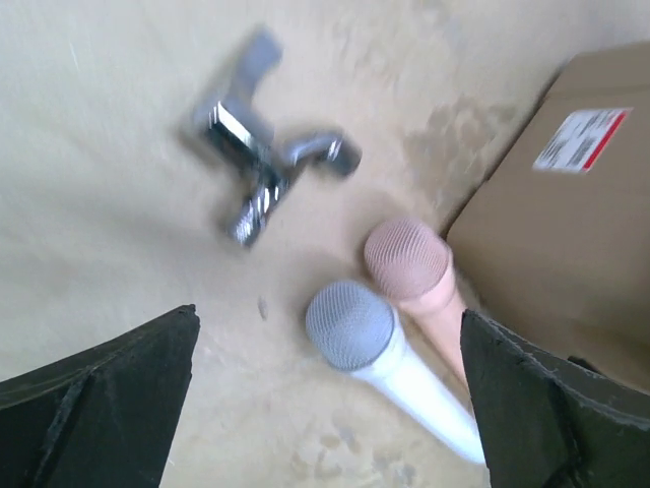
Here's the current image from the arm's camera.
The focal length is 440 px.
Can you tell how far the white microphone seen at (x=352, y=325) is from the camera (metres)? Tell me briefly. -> Somewhere near 0.229 m.
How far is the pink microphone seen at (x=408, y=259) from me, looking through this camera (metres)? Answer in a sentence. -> Its depth is about 0.238 m.
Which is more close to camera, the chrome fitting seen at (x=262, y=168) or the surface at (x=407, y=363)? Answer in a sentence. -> The chrome fitting seen at (x=262, y=168) is closer.
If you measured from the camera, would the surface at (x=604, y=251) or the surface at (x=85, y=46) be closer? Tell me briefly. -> Looks like the surface at (x=85, y=46).
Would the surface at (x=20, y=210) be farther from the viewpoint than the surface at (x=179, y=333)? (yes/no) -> yes
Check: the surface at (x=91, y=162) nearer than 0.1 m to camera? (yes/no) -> no
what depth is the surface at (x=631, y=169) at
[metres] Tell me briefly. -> About 0.226 m from the camera.
